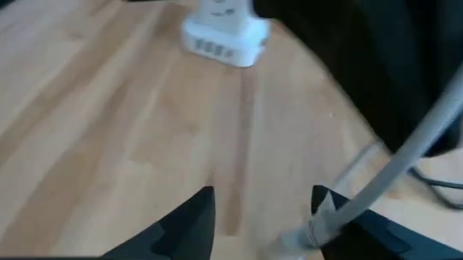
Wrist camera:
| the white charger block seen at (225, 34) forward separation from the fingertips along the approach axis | 21.3 cm. |
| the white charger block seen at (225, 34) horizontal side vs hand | Left. |
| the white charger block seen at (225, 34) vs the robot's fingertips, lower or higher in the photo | Higher. |
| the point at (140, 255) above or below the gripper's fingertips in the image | Below. |
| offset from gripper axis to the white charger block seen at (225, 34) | 2.6 cm left and 6.8 cm up. |
